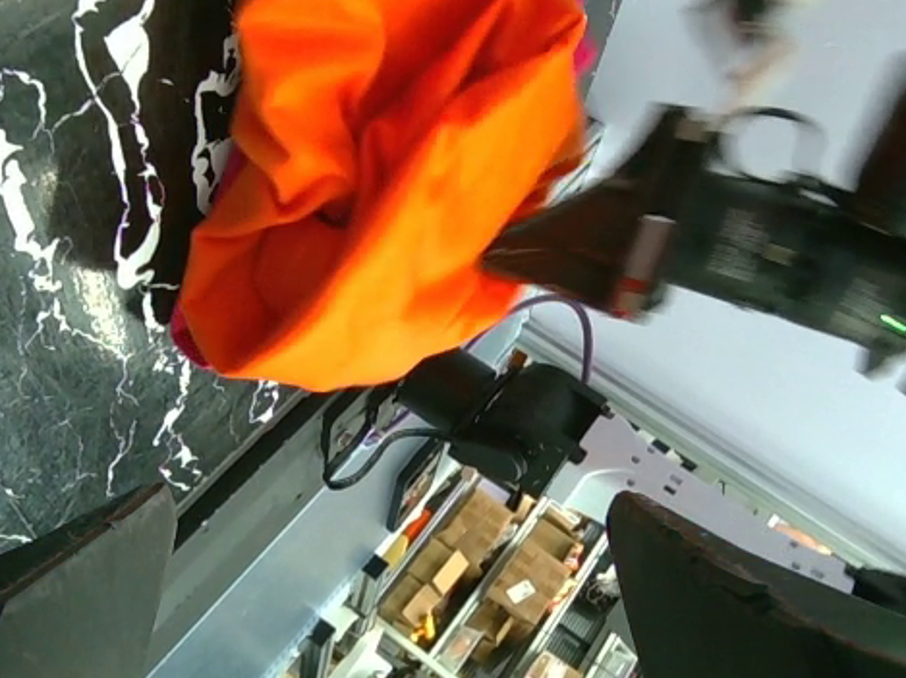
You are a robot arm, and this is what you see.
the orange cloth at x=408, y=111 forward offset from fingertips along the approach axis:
0.147 meters
